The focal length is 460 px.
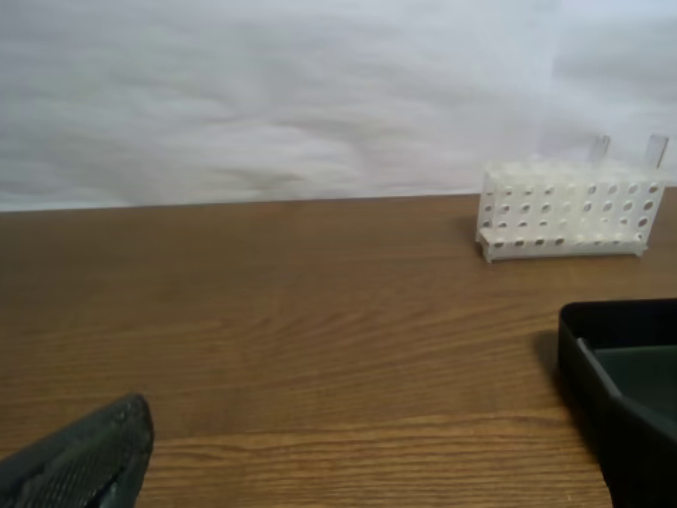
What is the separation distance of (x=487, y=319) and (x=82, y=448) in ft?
1.19

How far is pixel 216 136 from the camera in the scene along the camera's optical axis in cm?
59.1

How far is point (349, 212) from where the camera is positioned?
1.966 feet

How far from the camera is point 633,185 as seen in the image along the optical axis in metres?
0.44

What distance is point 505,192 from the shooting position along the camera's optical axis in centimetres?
44.5

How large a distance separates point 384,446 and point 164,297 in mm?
264

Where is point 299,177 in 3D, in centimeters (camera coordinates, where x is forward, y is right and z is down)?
(62.2, -5.1, -10.3)

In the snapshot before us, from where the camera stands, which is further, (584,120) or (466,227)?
(584,120)

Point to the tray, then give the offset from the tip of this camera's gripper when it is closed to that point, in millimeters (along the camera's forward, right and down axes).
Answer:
(622, 409), offset (-11, 48, -5)

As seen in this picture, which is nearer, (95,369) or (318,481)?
(318,481)

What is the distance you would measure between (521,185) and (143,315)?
0.38 m

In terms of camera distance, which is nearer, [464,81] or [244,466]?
[244,466]

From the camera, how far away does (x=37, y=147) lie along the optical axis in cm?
59.5

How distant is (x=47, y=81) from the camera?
1.816 feet

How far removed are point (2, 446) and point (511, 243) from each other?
0.45 meters

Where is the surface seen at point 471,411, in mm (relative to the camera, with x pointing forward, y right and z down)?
(308, 92, 108)

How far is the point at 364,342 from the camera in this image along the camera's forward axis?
377 mm

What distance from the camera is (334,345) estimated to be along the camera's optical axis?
1.232ft
